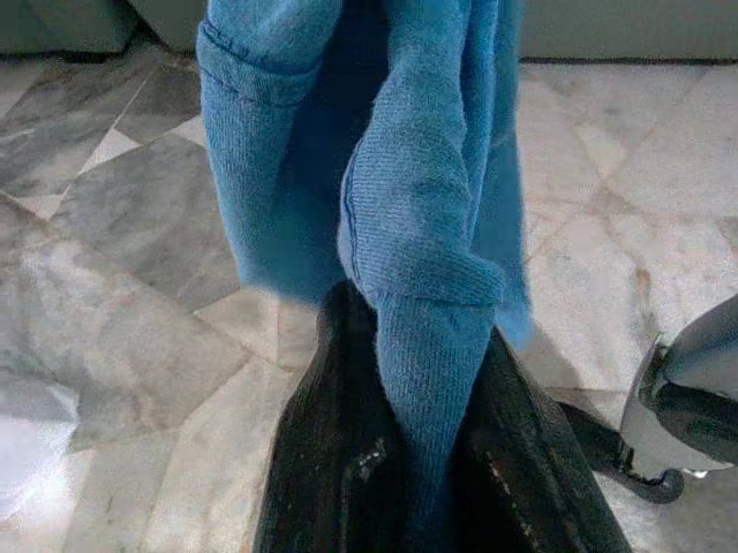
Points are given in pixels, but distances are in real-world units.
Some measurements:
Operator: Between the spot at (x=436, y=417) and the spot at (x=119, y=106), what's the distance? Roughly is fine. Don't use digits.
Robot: One hundred twenty centimetres
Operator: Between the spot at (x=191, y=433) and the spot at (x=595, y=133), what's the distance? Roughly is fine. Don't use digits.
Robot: Ninety-one centimetres
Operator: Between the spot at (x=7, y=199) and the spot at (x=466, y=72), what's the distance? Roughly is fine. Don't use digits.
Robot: One hundred sixteen centimetres
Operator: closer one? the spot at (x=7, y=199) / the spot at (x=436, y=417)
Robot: The spot at (x=436, y=417)
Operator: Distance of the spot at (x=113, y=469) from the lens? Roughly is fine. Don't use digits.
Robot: Seventy centimetres
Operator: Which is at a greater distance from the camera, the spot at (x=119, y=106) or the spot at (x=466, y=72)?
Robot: The spot at (x=119, y=106)
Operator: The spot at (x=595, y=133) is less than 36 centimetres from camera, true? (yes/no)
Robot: No
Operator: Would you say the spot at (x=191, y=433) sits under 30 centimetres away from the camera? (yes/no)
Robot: No
